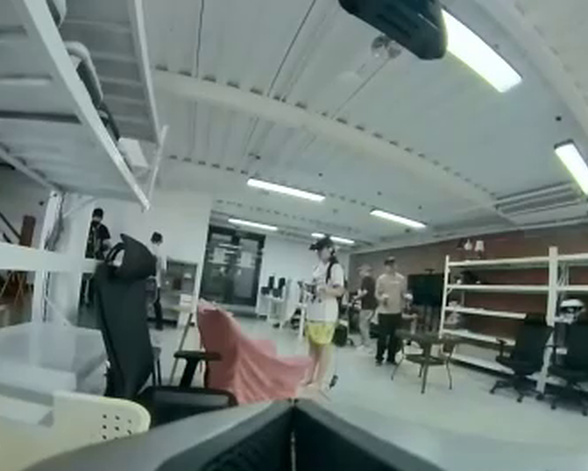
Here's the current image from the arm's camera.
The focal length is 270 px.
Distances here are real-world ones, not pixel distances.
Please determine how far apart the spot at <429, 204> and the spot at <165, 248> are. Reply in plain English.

I'd say 4.73 m.

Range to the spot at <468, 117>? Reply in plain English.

Roughly 2.30 m.

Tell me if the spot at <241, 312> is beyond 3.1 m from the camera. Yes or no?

yes

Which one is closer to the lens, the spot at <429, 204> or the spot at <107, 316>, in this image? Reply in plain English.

The spot at <107, 316> is closest.

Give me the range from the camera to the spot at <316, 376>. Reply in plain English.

That's 2.39 m.

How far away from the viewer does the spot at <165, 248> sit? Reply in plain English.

About 4.49 m.

